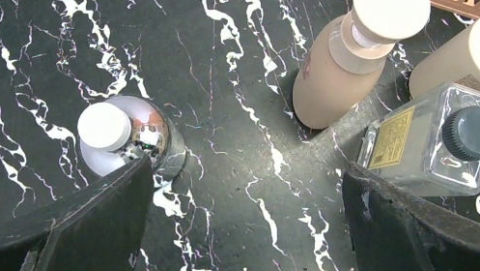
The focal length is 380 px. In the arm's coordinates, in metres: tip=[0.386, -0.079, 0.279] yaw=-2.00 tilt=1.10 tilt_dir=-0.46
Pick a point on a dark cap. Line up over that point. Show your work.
Dark cap: pixel (472, 132)
Spot straight below the gripper: (232, 194)
Offset right in the picture ≈ 0.152 m
Offset up in the picture ≈ 0.034 m
Picture right, in the arm's axes = (cos(yaw), sin(yaw)) = (cos(-2.00), sin(-2.00)) = (-0.416, -0.909)
Picture up, in the arm's axes = (-sin(yaw), cos(yaw)) = (0.909, -0.416)
Move = offset right · picture right + offset up · picture up = 0.152 · (-0.416, -0.909) + 0.034 · (0.909, -0.416) = (-0.032, -0.152) m
New position = tip + move = (0.386, -0.079) + (-0.032, -0.152) = (0.354, -0.231) m
Length of the move = √((-0.032)² + (-0.152)²) = 0.155 m
Already lined up (within 0.02 m)? 0.155 ≥ 0.02, so no
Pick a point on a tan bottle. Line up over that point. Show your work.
Tan bottle: pixel (341, 69)
Spot straight below the gripper: (232, 194)
Offset right in the picture ≈ 0.080 m
Offset up in the picture ≈ 0.090 m
Picture right, in the arm's axes = (cos(yaw), sin(yaw)) = (cos(-2.00), sin(-2.00)) = (-0.416, -0.909)
Picture up, in the arm's axes = (-sin(yaw), cos(yaw)) = (0.909, -0.416)
Move = offset right · picture right + offset up · picture up = 0.080 · (-0.416, -0.909) + 0.090 · (0.909, -0.416) = (0.049, -0.110) m
New position = tip + move = (0.386, -0.079) + (0.049, -0.110) = (0.435, -0.189) m
Length of the move = √(0.049² + (-0.110)²) = 0.120 m
Already lined up (within 0.02 m)? 0.120 ≥ 0.02, so no
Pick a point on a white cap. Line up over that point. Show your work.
White cap: pixel (105, 128)
Spot straight below the gripper: (232, 194)
Offset right in the picture ≈ -0.086 m
Offset up in the picture ≈ 0.035 m
Picture right, in the arm's axes = (cos(yaw), sin(yaw)) = (cos(-2.00), sin(-2.00)) = (-0.416, -0.909)
Picture up, in the arm's axes = (-sin(yaw), cos(yaw)) = (0.909, -0.416)
Move = offset right · picture right + offset up · picture up = -0.086 · (-0.416, -0.909) + 0.035 · (0.909, -0.416) = (0.068, 0.064) m
New position = tip + move = (0.386, -0.079) + (0.068, 0.064) = (0.454, -0.015) m
Length of the move = √(0.068² + 0.064²) = 0.093 m
Already lined up (within 0.02 m)? 0.093 ≥ 0.02, so no
